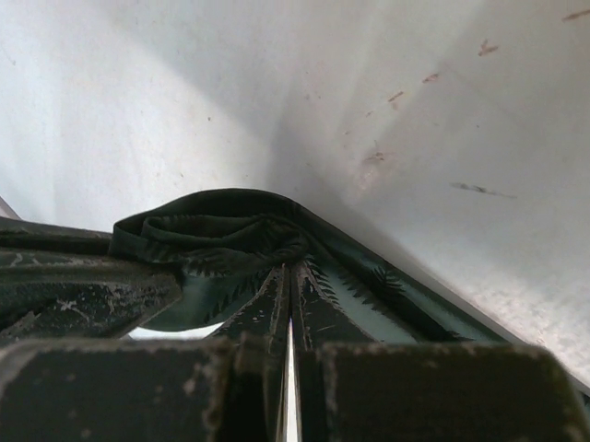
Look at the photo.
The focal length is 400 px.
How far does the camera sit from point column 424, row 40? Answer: 10.7 centimeters
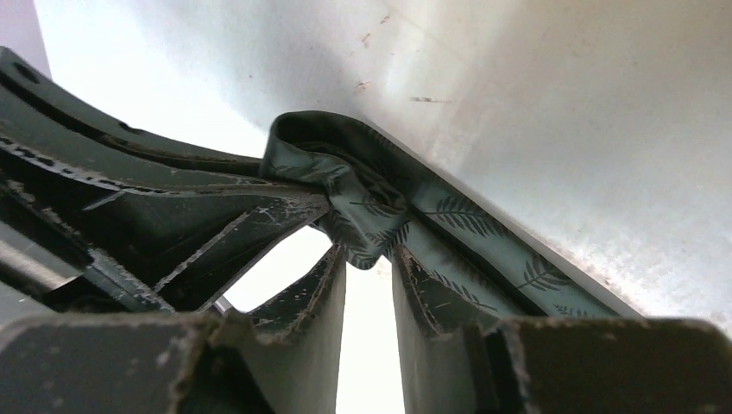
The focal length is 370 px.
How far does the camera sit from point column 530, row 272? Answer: 14.3 centimeters
